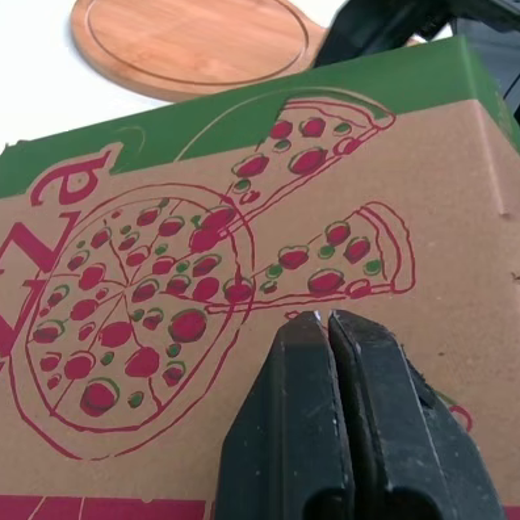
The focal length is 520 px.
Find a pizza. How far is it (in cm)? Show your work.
Position in the image: (122, 334)
Edge pixels: (63, 451), (205, 191)
Apparent size = sqrt((205 - 63)**2 + (451 - 191)**2) = 296 px
Real size ~ 8.1 cm
Depth = focal length * real size / apparent size = 520 * 8.1 / 296 = 14.2 cm
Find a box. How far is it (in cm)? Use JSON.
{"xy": [58, 373], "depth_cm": 13.7}
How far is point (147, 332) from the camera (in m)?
0.134
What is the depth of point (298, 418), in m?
0.063
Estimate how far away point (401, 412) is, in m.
0.067
